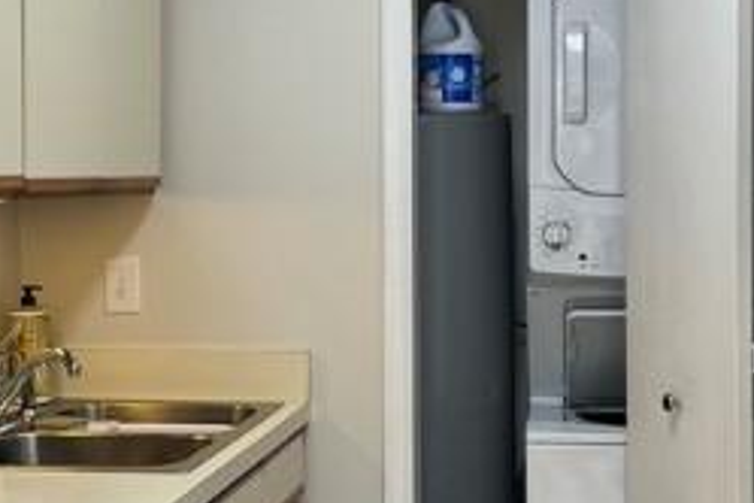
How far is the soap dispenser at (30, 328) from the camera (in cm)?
324.2
